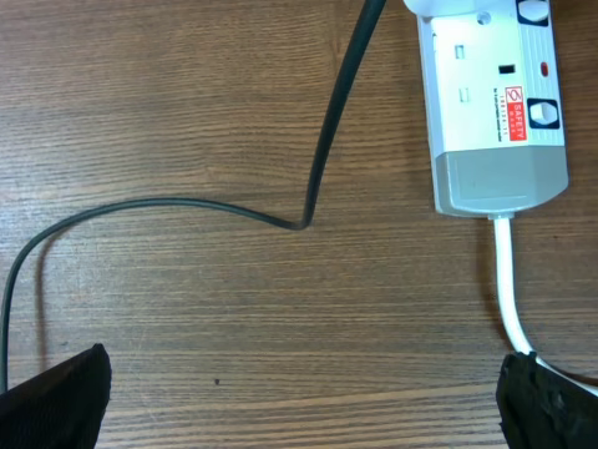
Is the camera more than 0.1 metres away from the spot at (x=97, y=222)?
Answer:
yes
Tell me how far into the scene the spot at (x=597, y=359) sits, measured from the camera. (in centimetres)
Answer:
about 21.4 centimetres
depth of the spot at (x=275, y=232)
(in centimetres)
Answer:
about 22.5 centimetres
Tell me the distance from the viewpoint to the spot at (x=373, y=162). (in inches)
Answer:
about 8.8 inches
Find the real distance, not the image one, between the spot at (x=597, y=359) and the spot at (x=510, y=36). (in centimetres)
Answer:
about 17.7 centimetres
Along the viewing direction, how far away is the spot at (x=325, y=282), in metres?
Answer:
about 0.223 metres
